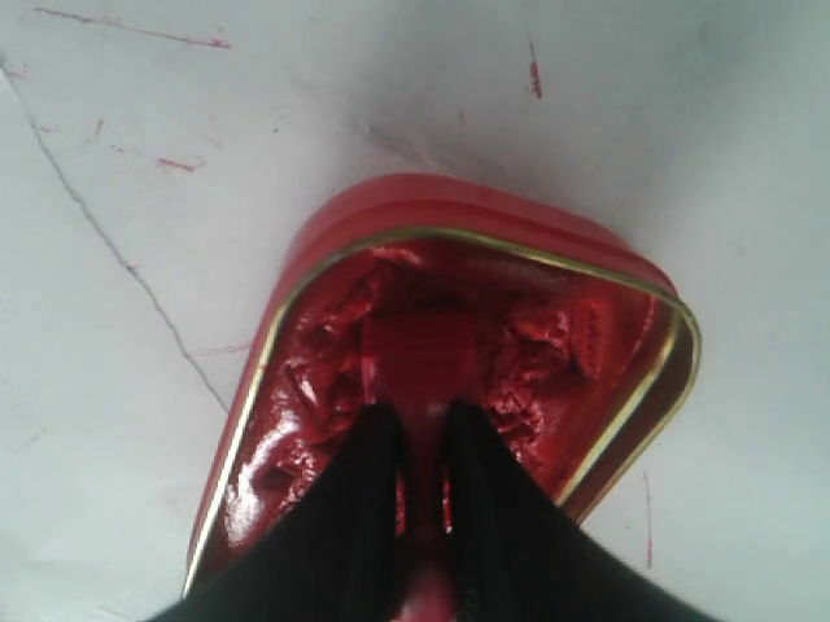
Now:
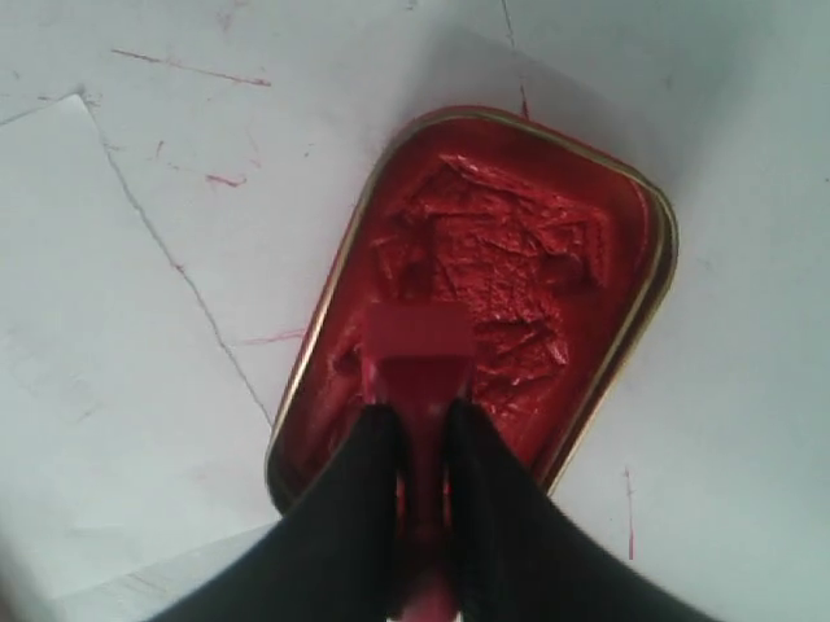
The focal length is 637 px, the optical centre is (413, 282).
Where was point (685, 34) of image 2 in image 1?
out of view
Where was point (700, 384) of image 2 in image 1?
[727, 379]
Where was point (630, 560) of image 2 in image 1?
[647, 568]
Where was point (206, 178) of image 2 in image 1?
[158, 162]
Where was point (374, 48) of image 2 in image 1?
[350, 1]
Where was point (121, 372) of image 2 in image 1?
[70, 388]
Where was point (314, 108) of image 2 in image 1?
[281, 75]
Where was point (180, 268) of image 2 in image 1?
[133, 268]
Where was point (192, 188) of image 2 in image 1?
[141, 174]
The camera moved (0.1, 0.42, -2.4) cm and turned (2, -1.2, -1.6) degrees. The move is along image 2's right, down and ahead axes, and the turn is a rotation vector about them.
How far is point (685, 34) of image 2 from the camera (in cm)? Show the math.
Match in image 1: out of view, so can't triangulate
Depth ≈ 16.7 cm
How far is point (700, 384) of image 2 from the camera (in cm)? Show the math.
Match in image 1: (727, 379)
Lens distortion: small
Corrected for the turn = (727, 379) rotated by (-2, 1.2, 1.6) degrees = (743, 412)
Shift in x = 743 - 700 = 43 px
Pixels from centre = 743 - 413 = 330 px
Depth = (focal length · move right - pixels from centre · move ahead) / shift = (637 · 0.1 - 330 · (-2.4)) / 43 = (63.7 - (-792)) / 43 = 855.7 / 43 = 19.9 cm
